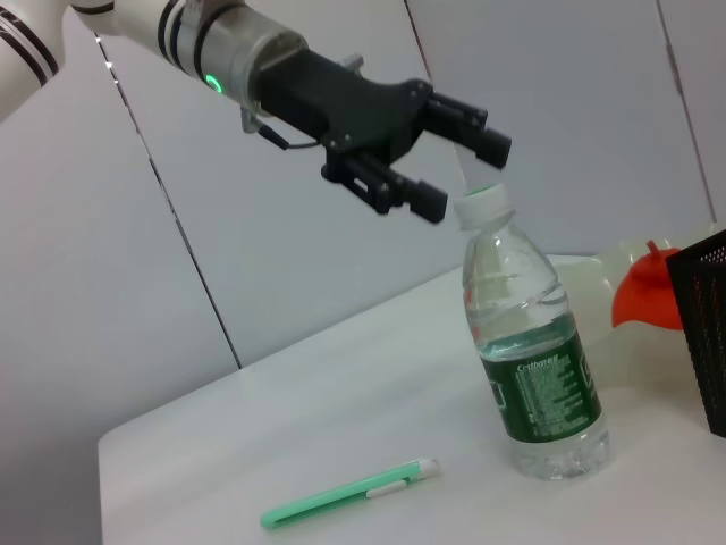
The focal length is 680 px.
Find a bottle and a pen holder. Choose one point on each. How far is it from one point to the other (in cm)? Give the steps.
Bottle: at (523, 328), depth ≈ 39.1 cm
Pen holder: at (697, 269), depth ≈ 36.2 cm
Gap across the image ≈ 9.0 cm
Depth gap = 39.1 − 36.2 = 2.9 cm
Distance = √(gap across the image² + depth gap²) = √(9.0² + 2.9²) = 9.5 cm
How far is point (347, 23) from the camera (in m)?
0.932
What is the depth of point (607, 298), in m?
0.601
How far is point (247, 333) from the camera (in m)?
0.919
